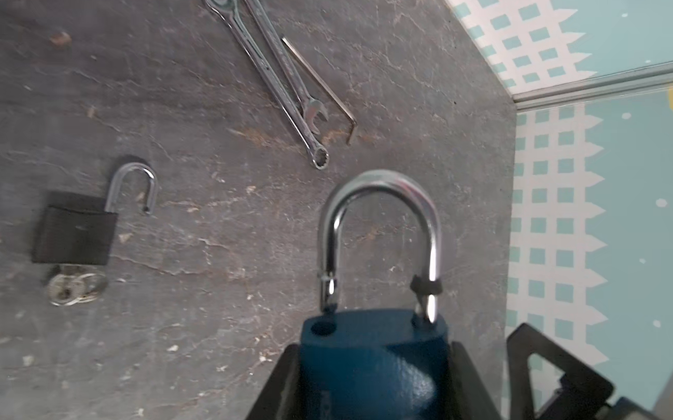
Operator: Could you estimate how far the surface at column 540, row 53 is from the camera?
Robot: 625 mm
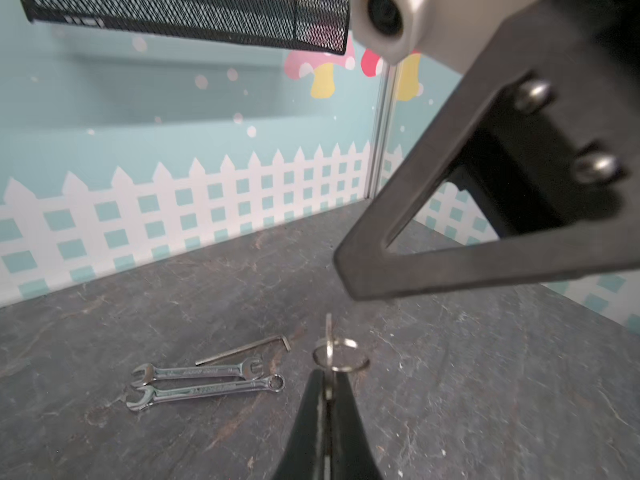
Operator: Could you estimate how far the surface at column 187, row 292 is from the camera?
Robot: 442 mm
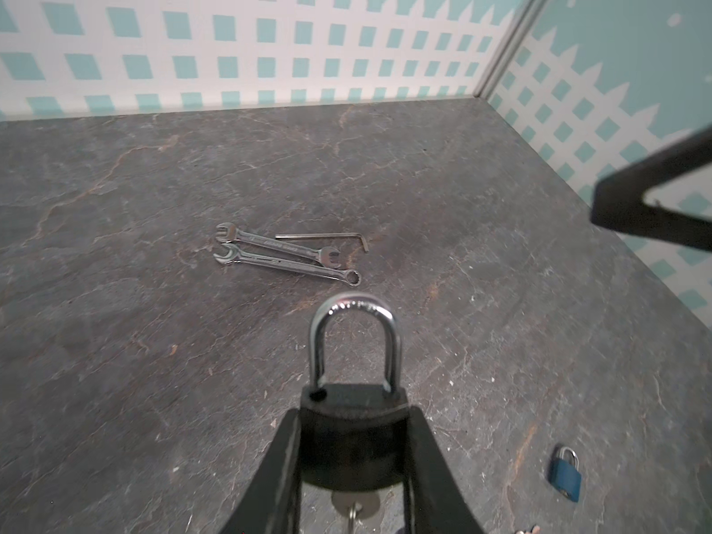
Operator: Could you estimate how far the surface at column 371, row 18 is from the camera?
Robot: 497 mm
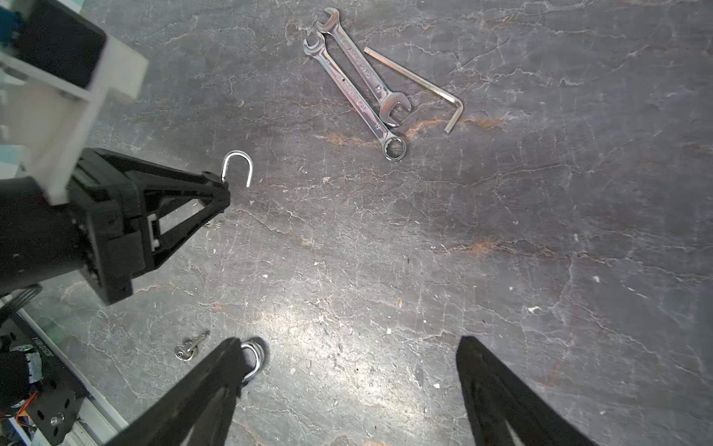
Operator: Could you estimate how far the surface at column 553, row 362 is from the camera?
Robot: 184 mm
